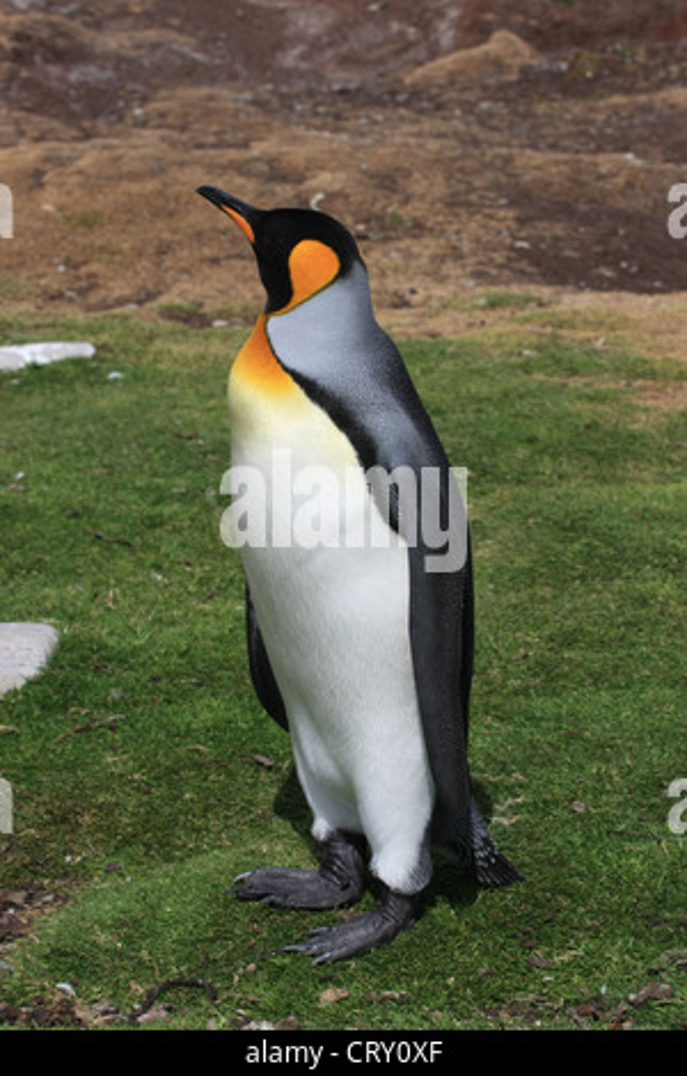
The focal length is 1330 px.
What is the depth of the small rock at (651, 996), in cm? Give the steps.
Endpoints: (627, 998), (673, 989)
Physical size ≈ 9.9 cm
Size in the image = √((673 - 627)² + (998 - 989)²) = 47 px
Distance = focal length · physical size / size in the image = 1330 · 9.9 / 47 = 280.1 cm
